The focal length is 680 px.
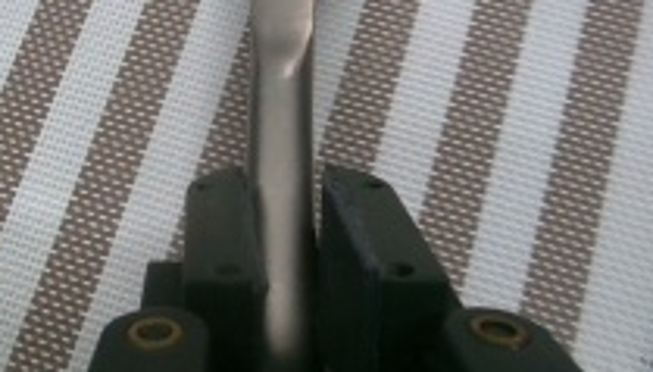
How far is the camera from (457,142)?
145 millimetres

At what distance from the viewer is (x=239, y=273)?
0.078 m

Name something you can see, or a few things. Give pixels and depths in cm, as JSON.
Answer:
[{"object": "metal table knife", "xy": [285, 29], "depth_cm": 12.2}]

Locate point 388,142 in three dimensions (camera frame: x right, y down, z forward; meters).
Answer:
(0.012, -0.009, 0.143)

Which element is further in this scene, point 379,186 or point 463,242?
point 463,242

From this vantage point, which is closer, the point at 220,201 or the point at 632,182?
the point at 220,201

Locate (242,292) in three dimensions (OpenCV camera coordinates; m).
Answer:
(-0.010, 0.012, 0.076)

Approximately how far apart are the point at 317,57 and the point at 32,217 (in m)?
0.068

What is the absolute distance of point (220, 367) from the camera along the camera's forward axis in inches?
3.03

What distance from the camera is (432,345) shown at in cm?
7.6

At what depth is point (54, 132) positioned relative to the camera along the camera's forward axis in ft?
0.444

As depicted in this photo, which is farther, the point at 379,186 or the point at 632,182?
the point at 632,182

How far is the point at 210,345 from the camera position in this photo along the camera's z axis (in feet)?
0.227

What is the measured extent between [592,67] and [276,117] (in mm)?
75

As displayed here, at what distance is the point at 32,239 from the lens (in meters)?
0.130

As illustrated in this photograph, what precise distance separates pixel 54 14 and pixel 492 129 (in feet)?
0.317

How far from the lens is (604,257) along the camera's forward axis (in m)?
0.143

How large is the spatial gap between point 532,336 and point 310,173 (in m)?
0.048
